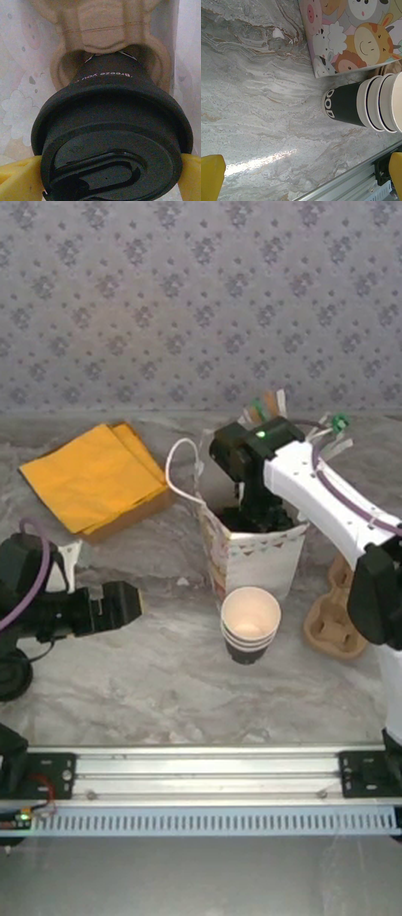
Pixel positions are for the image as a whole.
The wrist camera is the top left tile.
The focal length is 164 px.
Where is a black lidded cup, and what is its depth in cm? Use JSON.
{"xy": [113, 121], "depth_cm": 6.6}
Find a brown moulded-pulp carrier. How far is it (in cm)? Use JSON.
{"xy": [101, 25], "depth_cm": 12.4}
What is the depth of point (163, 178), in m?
0.09
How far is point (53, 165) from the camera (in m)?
0.08
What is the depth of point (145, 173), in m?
0.08
